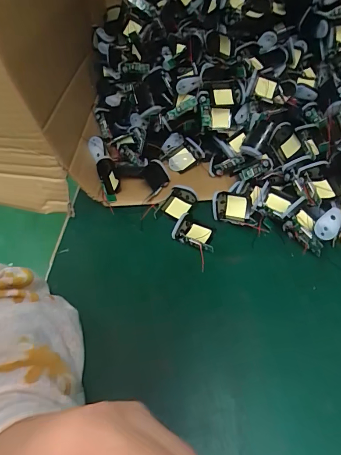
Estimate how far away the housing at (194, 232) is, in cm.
39.7
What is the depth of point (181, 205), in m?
0.419
